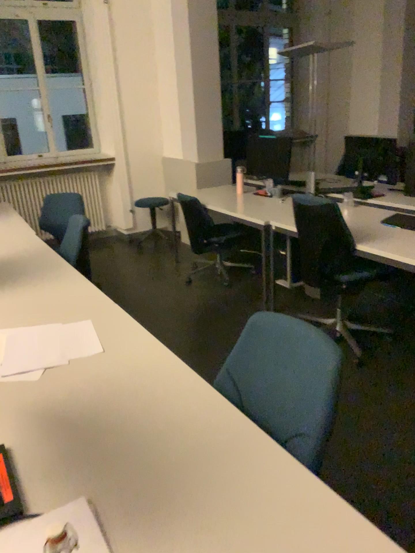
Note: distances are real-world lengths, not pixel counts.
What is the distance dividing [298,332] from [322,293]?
5.88 ft

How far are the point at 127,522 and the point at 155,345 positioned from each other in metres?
0.73

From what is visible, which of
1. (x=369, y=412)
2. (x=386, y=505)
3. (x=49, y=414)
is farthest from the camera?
(x=369, y=412)

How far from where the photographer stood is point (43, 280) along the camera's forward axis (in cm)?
233

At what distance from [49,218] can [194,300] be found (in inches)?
63.5

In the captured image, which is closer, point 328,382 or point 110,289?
point 328,382

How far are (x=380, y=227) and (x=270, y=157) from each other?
1529mm

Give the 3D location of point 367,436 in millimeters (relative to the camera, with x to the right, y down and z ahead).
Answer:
(757, 781, 2174)

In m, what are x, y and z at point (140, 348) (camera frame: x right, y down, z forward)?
(-0.23, 0.27, 1.61)

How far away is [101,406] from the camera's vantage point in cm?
130

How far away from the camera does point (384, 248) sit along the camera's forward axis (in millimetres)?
2557

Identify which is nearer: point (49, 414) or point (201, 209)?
point (49, 414)

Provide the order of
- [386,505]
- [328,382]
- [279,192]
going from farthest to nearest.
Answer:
[279,192]
[386,505]
[328,382]

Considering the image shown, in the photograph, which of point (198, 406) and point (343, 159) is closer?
point (198, 406)

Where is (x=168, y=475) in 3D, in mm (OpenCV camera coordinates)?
(-85, 460, 1038)

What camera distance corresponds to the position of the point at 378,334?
3.04 m

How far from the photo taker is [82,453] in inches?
44.1

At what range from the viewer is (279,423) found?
1214 millimetres

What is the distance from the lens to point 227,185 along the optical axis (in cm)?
474

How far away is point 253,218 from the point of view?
341cm

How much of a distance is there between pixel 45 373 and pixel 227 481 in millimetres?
745

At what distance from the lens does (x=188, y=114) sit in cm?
487

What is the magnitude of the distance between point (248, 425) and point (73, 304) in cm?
109
